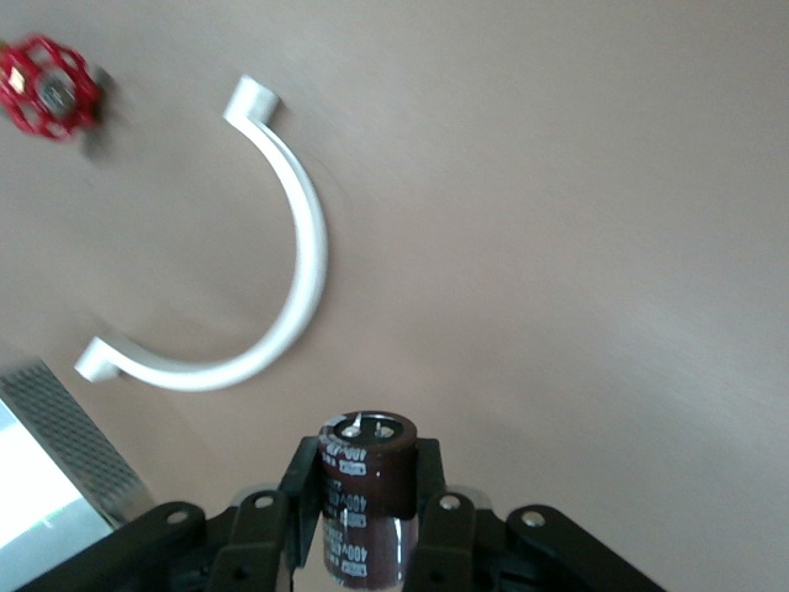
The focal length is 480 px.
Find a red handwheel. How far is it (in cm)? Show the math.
Location: (51, 98)
Edge pixels: (51, 40), (51, 138)
Apparent span = 138 - 40 = 98 px
Real span ≈ 4.8 cm
Distance from the camera = focal length * real span / apparent span = 480 * 4.8 / 98 = 23.5 cm
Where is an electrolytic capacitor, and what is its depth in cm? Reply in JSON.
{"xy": [367, 447], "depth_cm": 13.1}
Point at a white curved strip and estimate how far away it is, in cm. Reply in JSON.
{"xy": [111, 357], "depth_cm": 27.7}
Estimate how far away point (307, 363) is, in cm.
28.8
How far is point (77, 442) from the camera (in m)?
0.295
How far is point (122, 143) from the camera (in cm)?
28.1
